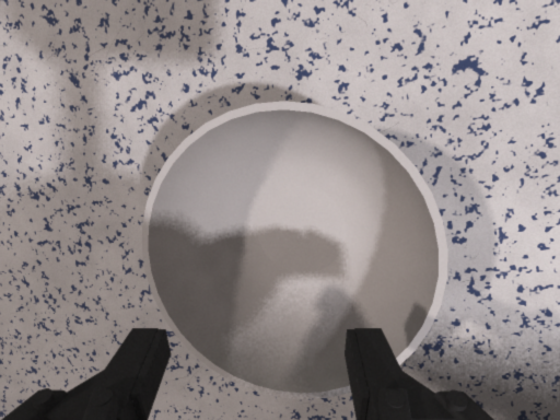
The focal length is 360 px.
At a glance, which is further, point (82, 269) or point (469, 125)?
point (82, 269)

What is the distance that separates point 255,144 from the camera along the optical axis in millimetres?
165

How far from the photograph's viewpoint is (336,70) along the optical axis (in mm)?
171

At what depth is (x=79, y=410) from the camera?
8.8cm

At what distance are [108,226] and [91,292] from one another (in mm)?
48

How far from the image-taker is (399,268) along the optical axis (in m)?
0.161

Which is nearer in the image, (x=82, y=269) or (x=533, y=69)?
(x=533, y=69)

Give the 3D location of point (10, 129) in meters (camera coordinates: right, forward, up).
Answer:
(-0.165, 0.218, 0.049)

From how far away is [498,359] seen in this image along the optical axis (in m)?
0.183

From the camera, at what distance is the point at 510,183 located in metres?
0.165

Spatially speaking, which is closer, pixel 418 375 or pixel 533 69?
pixel 533 69

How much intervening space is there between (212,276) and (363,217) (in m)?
0.083

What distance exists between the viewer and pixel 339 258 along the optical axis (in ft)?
0.609

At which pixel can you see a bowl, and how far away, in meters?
[292,246], 0.190 meters

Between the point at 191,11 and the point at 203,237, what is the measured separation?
0.115 m

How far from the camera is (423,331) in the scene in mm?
134

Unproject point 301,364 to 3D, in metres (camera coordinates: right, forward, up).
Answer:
(0.010, 0.166, -0.072)

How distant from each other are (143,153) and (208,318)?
99mm
